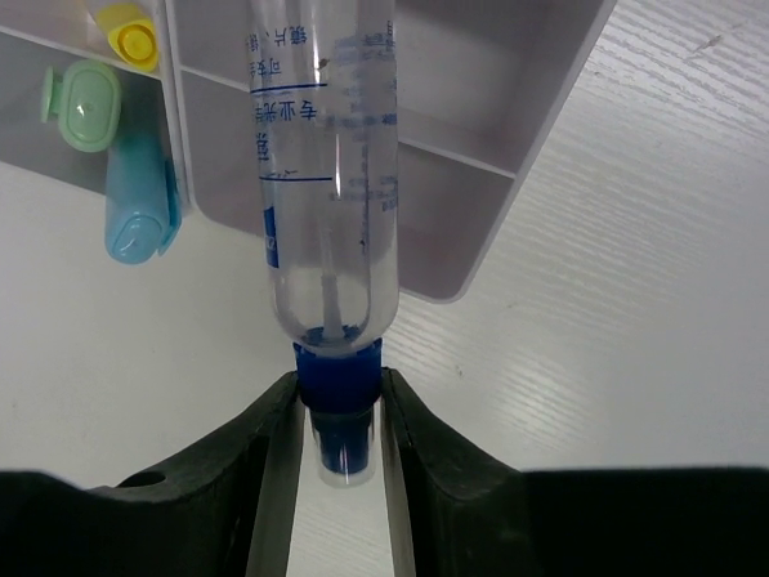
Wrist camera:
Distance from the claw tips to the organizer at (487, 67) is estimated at 5.0 inches.
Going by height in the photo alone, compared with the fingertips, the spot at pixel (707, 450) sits lower.
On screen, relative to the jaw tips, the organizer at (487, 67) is higher.
